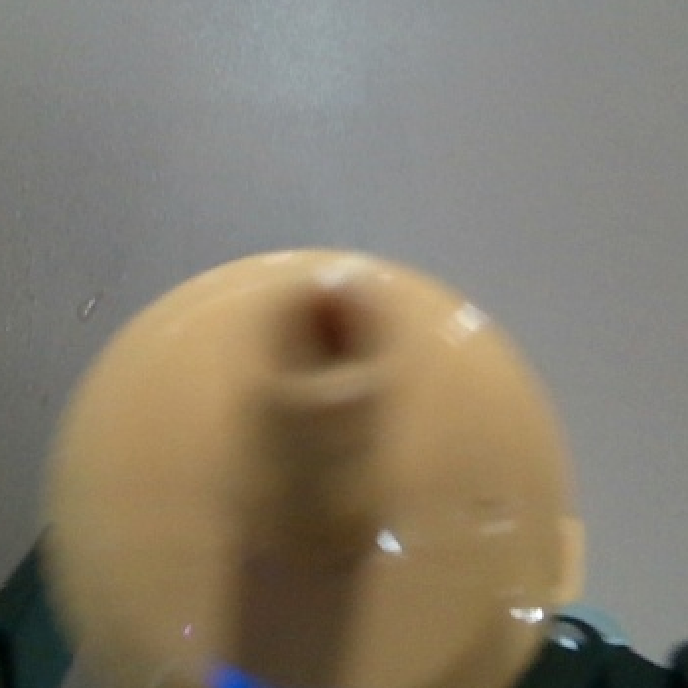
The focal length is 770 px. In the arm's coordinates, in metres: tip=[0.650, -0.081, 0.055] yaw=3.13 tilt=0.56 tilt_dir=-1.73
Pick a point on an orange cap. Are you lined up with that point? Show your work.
Orange cap: at (312, 478)
Going straight down, the gripper lands at: (275, 541)
Error right in the image: about 0.006 m
Error up in the image: about 0.009 m
Image right, in the arm's axes = (cos(yaw), sin(yaw)) = (cos(3.13), sin(3.13)) = (-1.000, 0.012)
Image up, in the arm's axes = (-sin(yaw), cos(yaw)) = (-0.012, -1.000)
Move = error right * image right + error up * image up = 0.006 * (-1.000, 0.012) + 0.009 * (-0.012, -1.000) = (-0.006, -0.009) m
New position = tip + move = (0.650, -0.081) + (-0.006, -0.009) = (0.644, -0.090) m
Length of the move = sqrt((-0.006)^2 + (-0.009)^2) = 0.011 m
Lined up (within 0.02 m)? 0.011 < 0.02, so yes
